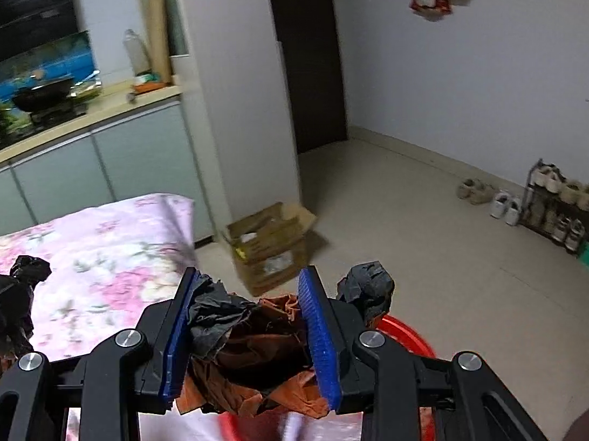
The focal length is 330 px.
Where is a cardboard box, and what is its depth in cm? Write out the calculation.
Position in the image: (269, 247)
Edges: (261, 210), (291, 278)
Size in pixels = sqrt((291 - 261)**2 + (278 - 210)**2) = 74 px
Actual size ~ 29.4 cm
Depth = focal length * actual size / size in pixels = 330 * 29.4 / 74 = 131.1 cm
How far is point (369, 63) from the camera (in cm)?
206.0
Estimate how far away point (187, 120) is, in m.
1.287
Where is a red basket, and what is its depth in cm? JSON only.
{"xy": [240, 432], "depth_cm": 23.6}
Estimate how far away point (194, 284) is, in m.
0.107
